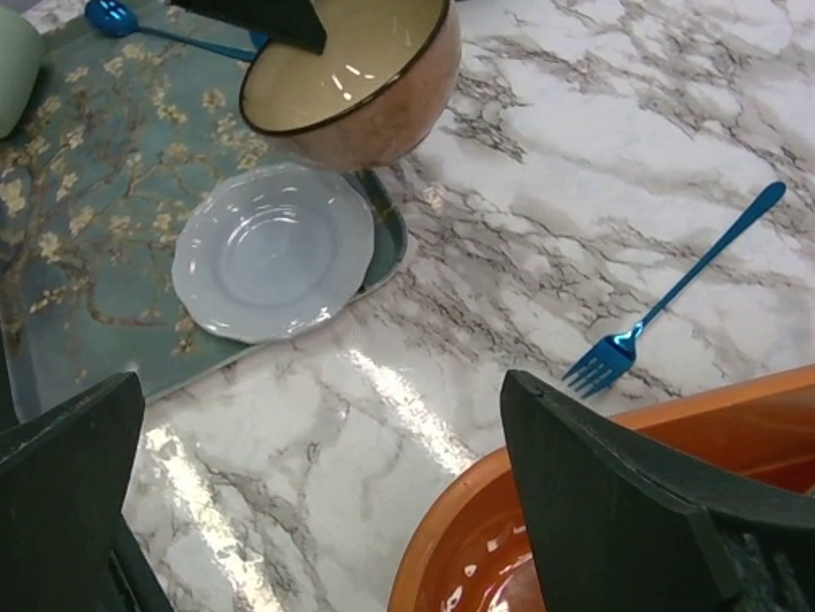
The Euclidean distance from the gripper fingertips to the blue fork is 29.8 cm.
Relative to my fingers, the pale plate near (273, 252) is on my left.
The camera depth at the pale plate near (273, 252) is 46.6 cm.
